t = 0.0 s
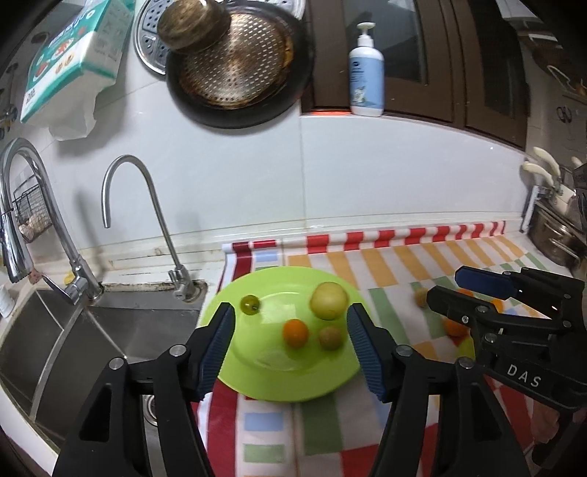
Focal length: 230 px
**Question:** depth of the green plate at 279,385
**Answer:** Roughly 202 millimeters.

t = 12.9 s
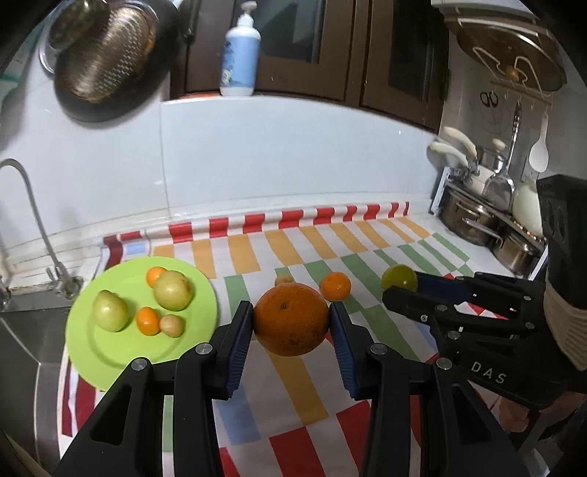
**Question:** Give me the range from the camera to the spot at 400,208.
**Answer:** Roughly 545 millimeters.

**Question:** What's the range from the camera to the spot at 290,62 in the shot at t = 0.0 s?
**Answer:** Roughly 228 millimeters.

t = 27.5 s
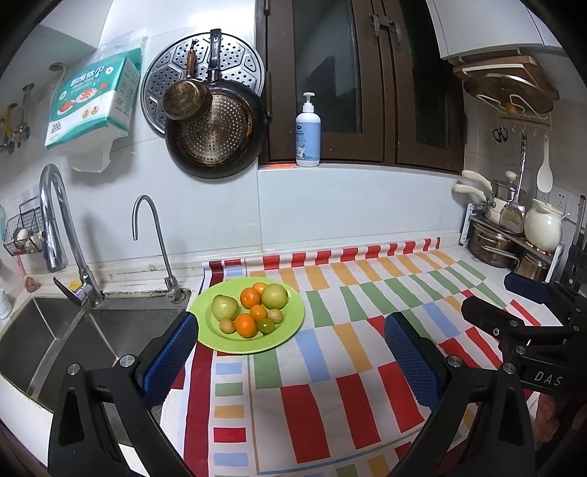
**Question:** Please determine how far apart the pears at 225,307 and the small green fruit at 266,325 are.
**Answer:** Roughly 80 millimeters.

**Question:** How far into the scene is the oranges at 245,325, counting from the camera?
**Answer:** Roughly 338 millimeters.

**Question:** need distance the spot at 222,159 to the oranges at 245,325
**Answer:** Roughly 327 millimeters.

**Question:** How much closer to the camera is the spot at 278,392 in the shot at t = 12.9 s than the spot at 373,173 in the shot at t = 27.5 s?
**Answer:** 347 millimeters.

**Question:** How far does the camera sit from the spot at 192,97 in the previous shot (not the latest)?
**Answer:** Roughly 276 millimeters.

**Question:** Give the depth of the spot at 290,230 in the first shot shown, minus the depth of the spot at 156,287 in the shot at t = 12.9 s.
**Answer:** 190 millimeters.

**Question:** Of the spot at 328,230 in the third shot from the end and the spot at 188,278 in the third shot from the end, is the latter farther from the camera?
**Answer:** No.

